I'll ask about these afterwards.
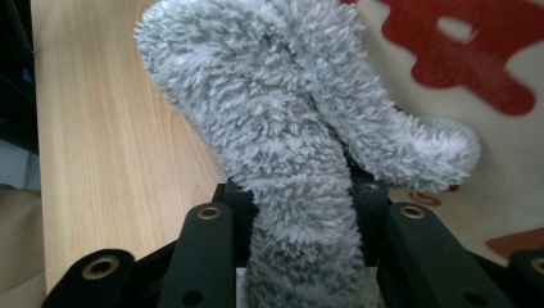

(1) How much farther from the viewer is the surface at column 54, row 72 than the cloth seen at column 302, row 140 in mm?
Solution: 178
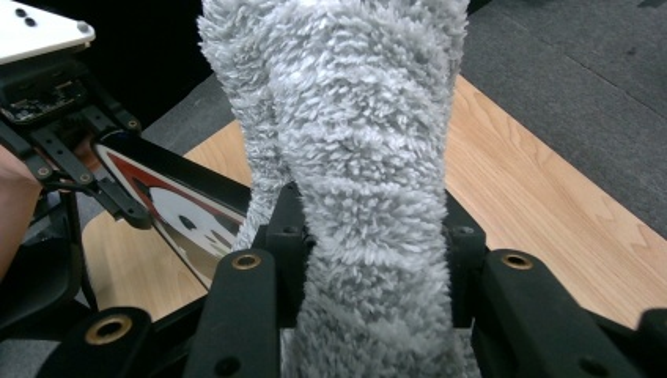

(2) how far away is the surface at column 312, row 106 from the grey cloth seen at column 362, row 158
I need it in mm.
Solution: 17
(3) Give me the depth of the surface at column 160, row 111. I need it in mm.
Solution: 1376
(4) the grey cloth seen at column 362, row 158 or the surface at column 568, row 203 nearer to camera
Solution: grey cloth seen at column 362, row 158
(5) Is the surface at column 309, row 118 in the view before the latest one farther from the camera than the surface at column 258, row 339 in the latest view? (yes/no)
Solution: Yes
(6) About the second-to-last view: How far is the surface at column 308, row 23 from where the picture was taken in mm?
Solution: 71
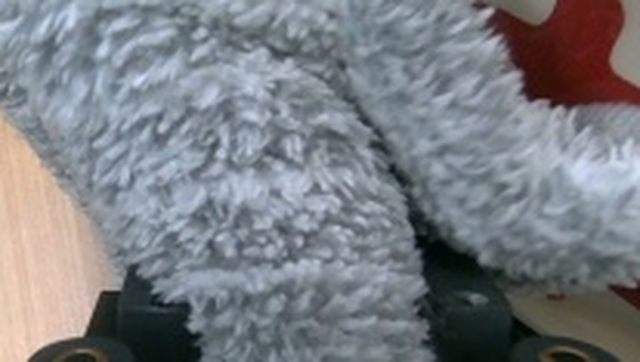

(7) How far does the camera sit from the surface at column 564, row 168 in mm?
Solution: 84
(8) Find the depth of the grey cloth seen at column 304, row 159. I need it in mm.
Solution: 77
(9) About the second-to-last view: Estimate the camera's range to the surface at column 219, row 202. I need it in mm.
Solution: 160
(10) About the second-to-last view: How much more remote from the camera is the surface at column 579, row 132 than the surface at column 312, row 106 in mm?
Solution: 968
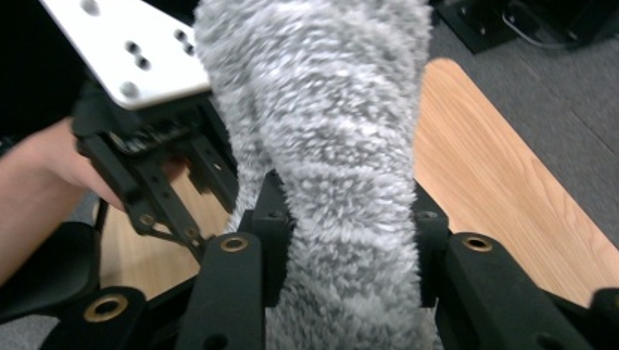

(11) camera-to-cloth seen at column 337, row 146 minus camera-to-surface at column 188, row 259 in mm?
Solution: -350
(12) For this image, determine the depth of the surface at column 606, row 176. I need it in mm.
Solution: 1039
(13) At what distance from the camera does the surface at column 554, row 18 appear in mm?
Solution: 1286
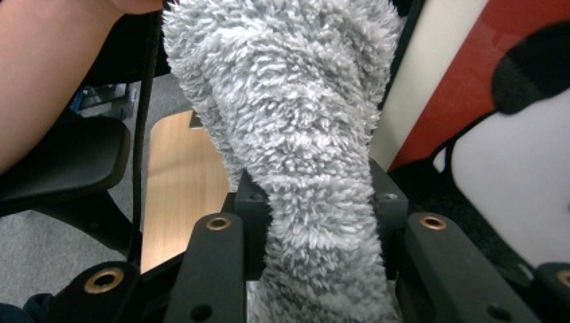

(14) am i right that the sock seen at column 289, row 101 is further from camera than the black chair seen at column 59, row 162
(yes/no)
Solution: No
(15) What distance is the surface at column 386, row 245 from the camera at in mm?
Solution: 78
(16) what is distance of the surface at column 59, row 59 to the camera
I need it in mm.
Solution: 225
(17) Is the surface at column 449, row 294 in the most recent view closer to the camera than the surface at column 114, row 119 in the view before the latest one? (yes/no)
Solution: Yes
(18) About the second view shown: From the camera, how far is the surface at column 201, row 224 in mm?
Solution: 187
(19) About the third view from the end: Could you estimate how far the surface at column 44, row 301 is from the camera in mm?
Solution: 161
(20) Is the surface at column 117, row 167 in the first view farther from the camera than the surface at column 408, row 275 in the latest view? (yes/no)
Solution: Yes
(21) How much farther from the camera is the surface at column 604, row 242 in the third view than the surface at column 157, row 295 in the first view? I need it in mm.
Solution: 21
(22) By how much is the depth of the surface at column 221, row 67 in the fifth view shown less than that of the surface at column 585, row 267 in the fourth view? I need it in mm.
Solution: 286
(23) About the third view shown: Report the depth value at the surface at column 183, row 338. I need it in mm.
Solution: 76
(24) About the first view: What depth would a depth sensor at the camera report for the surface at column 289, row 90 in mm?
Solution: 77
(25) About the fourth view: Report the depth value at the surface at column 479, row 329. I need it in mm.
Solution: 53
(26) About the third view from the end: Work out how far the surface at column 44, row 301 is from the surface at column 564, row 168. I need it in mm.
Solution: 129
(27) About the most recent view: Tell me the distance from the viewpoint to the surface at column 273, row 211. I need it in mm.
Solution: 78
